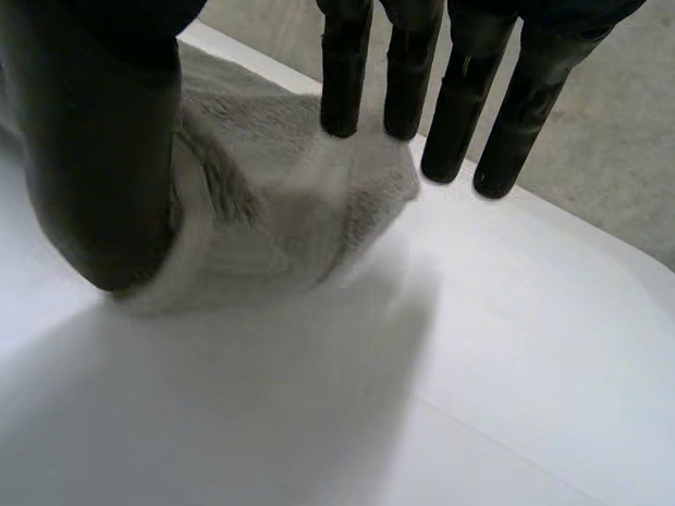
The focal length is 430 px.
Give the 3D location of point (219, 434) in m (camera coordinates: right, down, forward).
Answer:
(-0.048, 0.074, 0.175)

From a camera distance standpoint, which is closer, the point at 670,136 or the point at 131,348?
the point at 131,348

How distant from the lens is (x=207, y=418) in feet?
0.583

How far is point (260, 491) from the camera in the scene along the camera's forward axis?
167mm

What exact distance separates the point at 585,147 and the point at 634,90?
0.083 m

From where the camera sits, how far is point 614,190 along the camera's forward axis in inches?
22.41

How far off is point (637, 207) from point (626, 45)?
0.205 meters

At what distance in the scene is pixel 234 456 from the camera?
172mm

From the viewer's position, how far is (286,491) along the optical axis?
172mm

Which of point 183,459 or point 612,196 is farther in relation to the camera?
point 612,196

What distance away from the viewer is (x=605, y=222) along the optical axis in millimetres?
586

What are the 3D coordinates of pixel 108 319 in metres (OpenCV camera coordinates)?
(-0.100, 0.029, 0.187)

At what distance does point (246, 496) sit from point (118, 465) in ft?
0.158

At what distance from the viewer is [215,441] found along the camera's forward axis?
0.172 metres

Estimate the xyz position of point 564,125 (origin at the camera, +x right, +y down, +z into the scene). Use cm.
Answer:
(30.0, -16.8, 56.2)

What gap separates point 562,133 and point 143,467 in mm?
602

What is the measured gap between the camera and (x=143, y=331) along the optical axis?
0.191m

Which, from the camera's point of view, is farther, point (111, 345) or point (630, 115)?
point (630, 115)

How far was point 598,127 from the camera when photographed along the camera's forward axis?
1.810 ft

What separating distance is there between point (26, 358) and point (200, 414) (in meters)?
0.068

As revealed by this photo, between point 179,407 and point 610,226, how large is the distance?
0.612m
